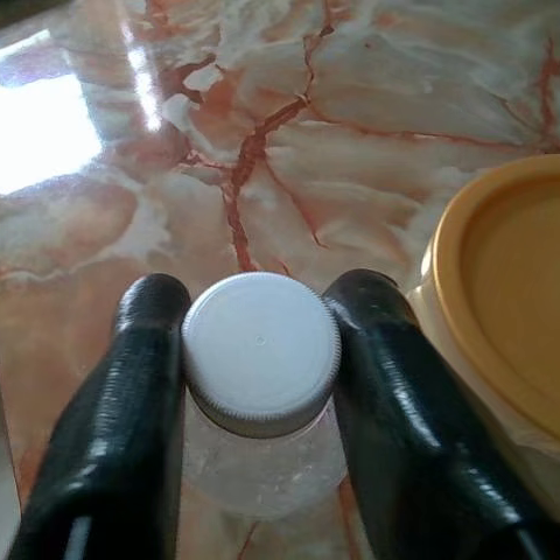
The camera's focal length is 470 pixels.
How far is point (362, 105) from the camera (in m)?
0.32
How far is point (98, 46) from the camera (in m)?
0.37
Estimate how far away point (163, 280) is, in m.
0.10
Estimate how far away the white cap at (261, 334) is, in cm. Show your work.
Physical span ≈ 3.1 cm
Endpoints: (261, 273), (261, 436)
Span in pixels = 436 - 273 = 163 px
Distance from the camera = focal length × physical span / span in pixels = 470 × 3.1 / 163 = 8.9 cm
